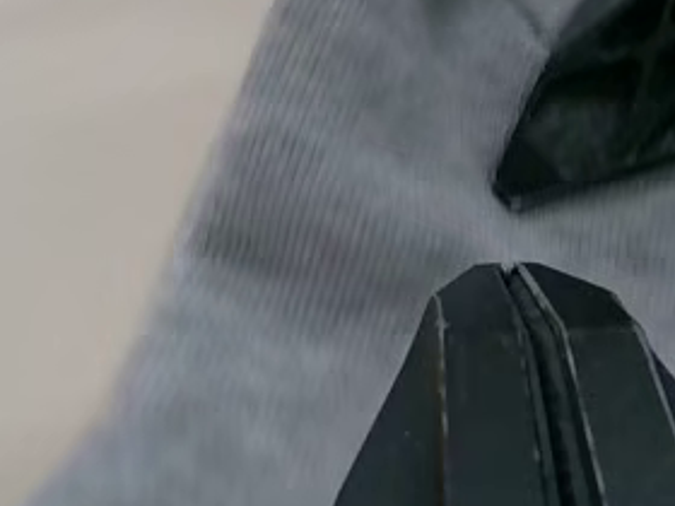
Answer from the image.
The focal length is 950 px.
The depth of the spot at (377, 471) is 0.068 metres.
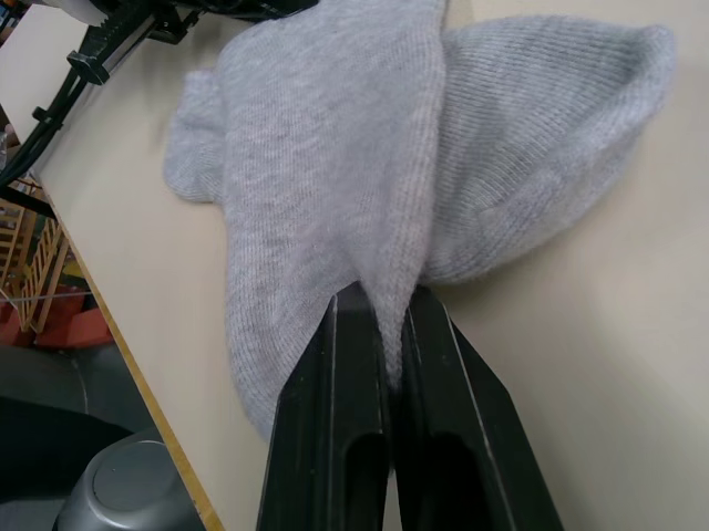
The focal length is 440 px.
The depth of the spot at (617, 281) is 0.089 metres.
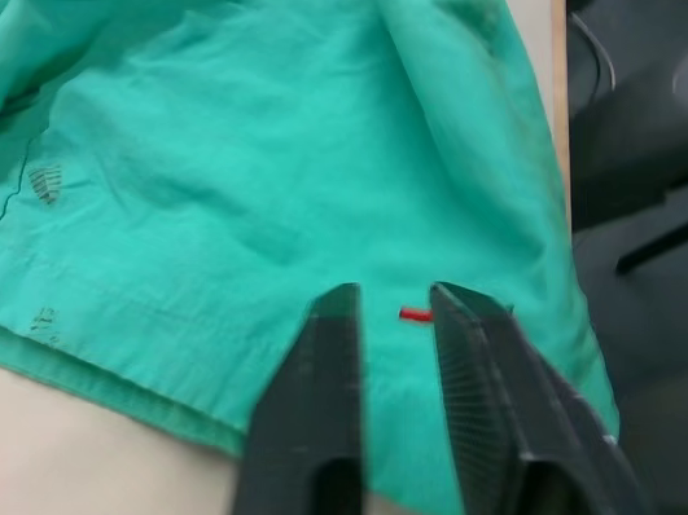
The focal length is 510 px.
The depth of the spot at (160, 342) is 0.154 metres.
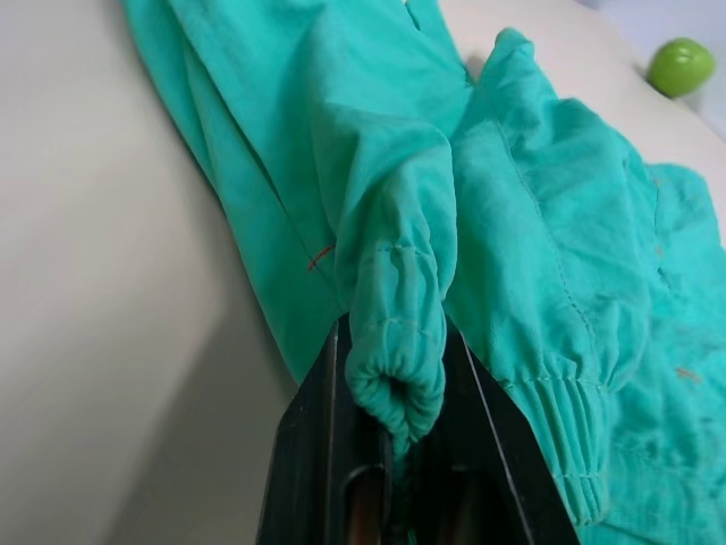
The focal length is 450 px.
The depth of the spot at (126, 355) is 0.107 metres.
